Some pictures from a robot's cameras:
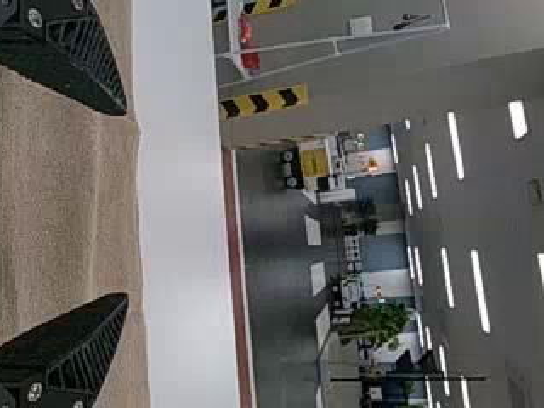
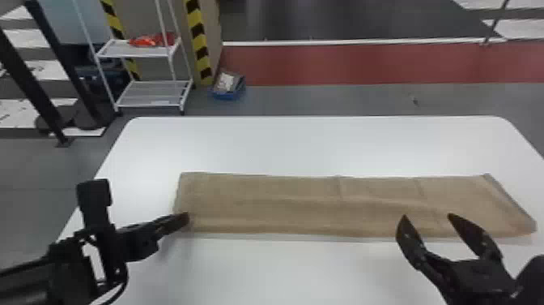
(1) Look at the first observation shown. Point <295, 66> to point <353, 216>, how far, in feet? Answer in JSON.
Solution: {"result_ft": 24.7}
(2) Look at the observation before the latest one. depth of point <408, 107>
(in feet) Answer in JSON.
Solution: {"result_ft": 8.3}
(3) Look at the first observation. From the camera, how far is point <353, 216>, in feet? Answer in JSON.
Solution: {"result_ft": 30.5}
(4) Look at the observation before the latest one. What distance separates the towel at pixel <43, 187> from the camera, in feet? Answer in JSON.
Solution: {"result_ft": 0.8}
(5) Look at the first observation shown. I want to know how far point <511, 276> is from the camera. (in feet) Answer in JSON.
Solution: {"result_ft": 14.7}
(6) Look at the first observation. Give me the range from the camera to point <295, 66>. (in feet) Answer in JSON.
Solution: {"result_ft": 6.9}
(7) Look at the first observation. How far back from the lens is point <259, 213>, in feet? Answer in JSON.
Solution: {"result_ft": 13.2}
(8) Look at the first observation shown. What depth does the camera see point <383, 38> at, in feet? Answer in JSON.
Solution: {"result_ft": 7.0}
